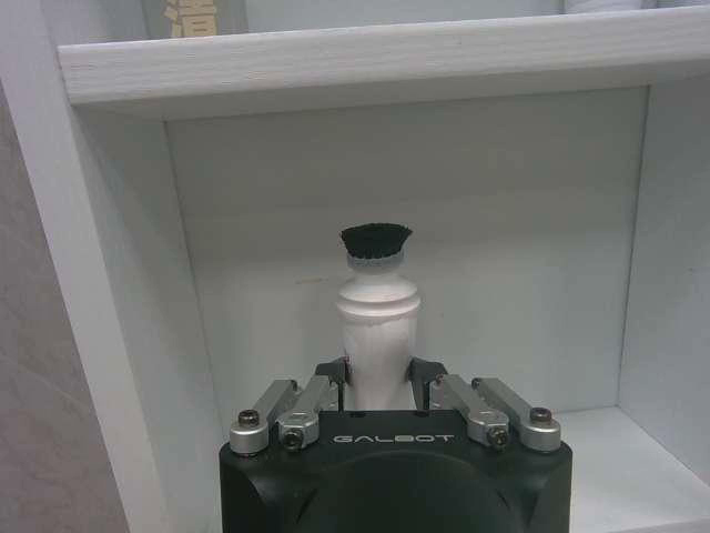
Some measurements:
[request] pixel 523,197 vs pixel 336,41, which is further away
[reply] pixel 523,197
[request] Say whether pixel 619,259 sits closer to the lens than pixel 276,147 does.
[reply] no
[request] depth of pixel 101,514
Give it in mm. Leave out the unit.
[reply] 222
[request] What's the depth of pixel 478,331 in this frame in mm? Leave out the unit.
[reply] 246
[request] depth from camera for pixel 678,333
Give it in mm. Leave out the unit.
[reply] 214
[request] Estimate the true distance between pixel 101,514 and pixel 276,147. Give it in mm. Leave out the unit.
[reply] 234
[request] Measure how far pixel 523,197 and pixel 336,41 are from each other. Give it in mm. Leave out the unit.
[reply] 154
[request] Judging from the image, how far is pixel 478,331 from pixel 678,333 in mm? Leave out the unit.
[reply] 107
